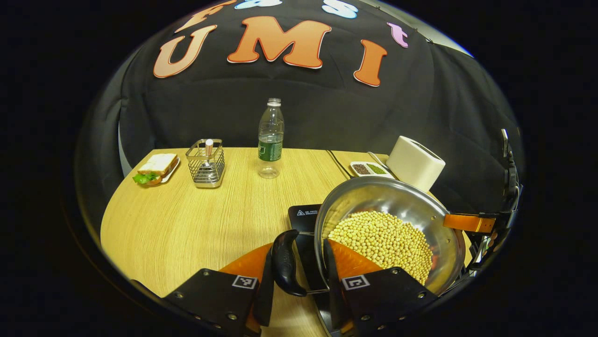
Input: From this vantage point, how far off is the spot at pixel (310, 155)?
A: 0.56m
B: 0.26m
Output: A
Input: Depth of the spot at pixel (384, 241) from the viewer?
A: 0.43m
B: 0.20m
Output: B
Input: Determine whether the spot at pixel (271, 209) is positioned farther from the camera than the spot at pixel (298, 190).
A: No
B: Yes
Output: A
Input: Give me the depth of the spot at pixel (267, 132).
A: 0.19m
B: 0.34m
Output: B
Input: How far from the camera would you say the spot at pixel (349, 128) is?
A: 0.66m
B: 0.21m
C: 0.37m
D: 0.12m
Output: A
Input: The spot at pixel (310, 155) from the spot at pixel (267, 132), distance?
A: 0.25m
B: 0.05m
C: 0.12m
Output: A
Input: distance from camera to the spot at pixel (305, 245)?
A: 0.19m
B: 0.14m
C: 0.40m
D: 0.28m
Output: A
